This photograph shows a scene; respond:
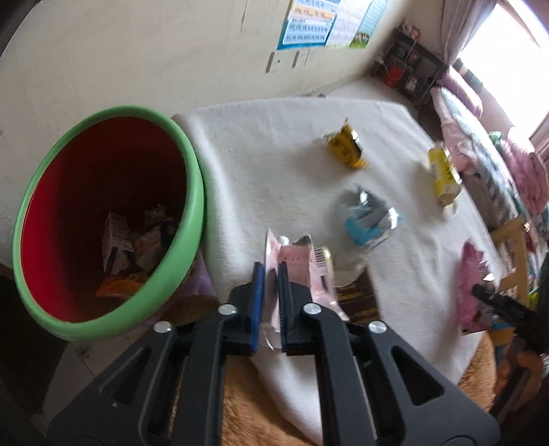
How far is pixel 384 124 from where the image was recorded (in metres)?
0.350

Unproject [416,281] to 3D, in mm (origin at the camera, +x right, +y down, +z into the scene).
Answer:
(174, 78, 202)

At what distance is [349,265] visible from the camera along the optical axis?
0.192 m

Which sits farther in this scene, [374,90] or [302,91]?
[374,90]

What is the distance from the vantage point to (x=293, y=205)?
0.686 ft

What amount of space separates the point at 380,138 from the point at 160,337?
38.9 centimetres

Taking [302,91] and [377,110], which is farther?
[302,91]

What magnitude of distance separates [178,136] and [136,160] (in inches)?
4.25

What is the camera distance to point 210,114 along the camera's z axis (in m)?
0.246

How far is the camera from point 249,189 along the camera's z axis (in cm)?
20.6

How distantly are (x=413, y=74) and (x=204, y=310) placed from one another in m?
2.892

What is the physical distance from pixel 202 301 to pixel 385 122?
436 millimetres

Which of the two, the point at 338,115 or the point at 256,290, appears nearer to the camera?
the point at 256,290

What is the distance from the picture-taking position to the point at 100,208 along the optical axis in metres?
0.264

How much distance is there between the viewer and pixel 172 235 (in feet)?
0.966

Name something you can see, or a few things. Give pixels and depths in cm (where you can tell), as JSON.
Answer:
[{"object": "big red bin", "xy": [103, 220], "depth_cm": 28.0}, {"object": "pink wrapper", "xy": [302, 264]}]

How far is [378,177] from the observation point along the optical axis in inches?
10.43

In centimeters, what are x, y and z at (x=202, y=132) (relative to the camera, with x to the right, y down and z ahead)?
(-8.2, -9.8, 22.4)
